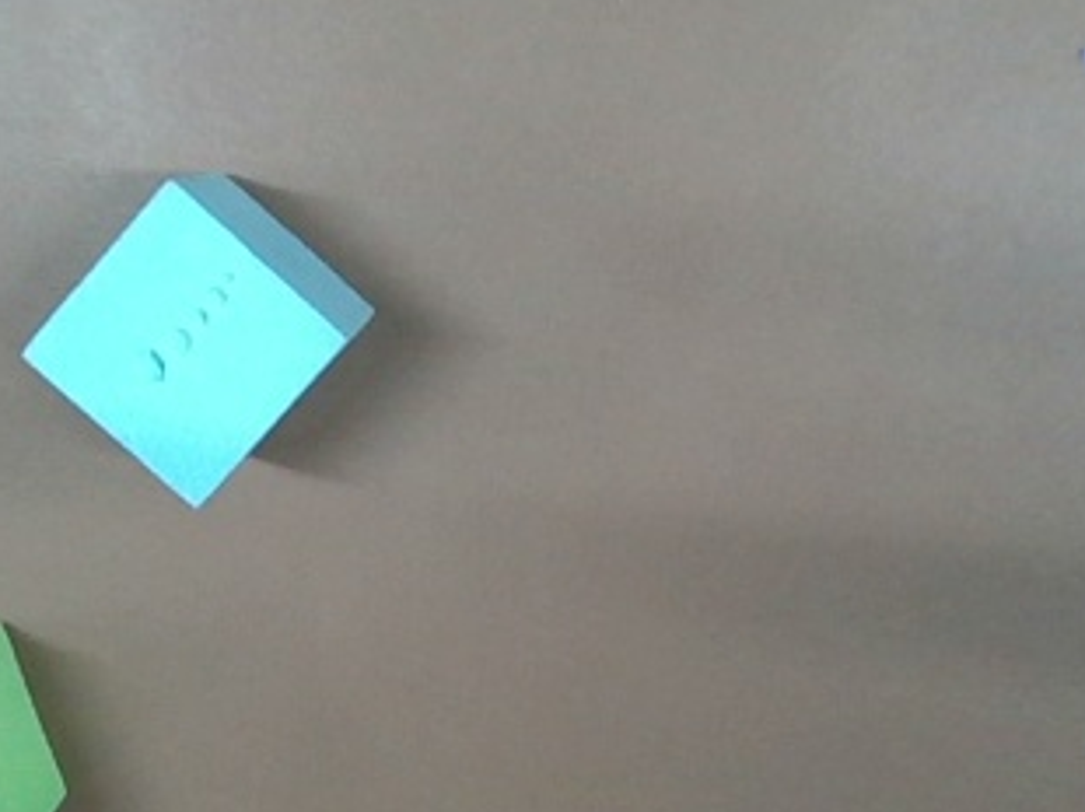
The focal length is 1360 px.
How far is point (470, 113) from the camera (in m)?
0.387
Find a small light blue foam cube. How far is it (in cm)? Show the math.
Pixel: (204, 323)
Edge pixels: (108, 253), (288, 409)
Span in pixels = sqrt((288 - 108)^2 + (409 - 253)^2) = 238 px
Actual span ≈ 5.9 cm
Distance = focal length * actual span / span in pixels = 1360 * 5.9 / 238 = 33.7 cm
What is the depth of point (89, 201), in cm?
39.5
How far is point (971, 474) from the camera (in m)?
0.400
